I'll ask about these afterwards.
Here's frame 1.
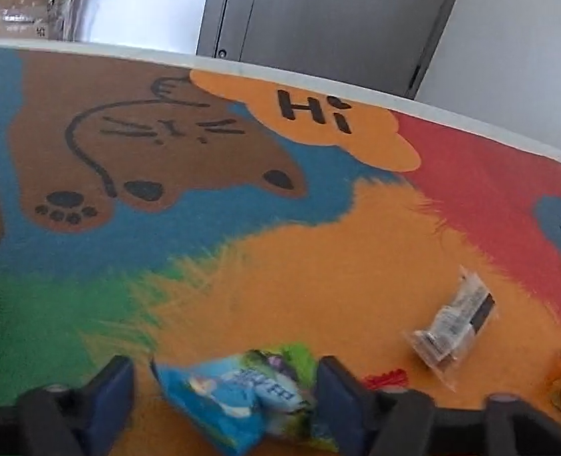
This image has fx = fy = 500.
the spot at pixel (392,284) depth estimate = 23 centimetres
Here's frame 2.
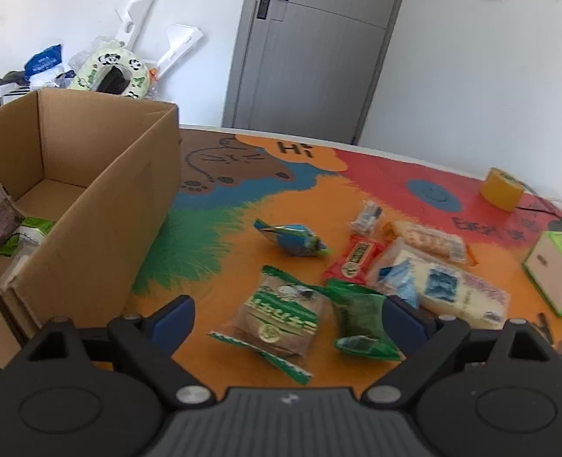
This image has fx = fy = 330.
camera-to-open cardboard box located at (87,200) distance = 12 centimetres
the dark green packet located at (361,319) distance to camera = 19 centimetres
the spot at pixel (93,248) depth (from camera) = 13 centimetres
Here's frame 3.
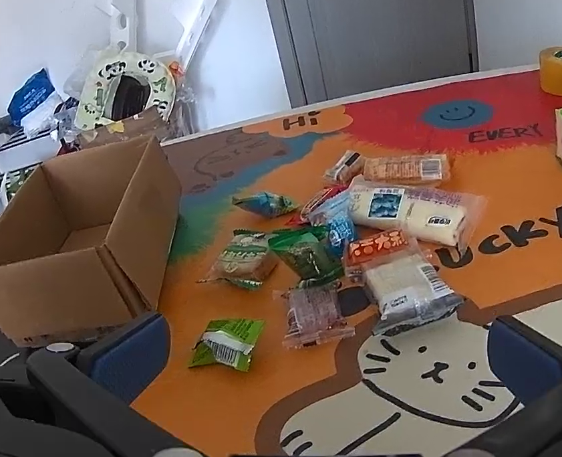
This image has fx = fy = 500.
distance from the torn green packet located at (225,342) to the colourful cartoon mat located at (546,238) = 27 centimetres
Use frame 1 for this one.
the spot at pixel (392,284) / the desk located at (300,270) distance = 5 centimetres
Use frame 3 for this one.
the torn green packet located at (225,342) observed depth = 34 centimetres
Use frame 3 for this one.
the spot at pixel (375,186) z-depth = 45 centimetres
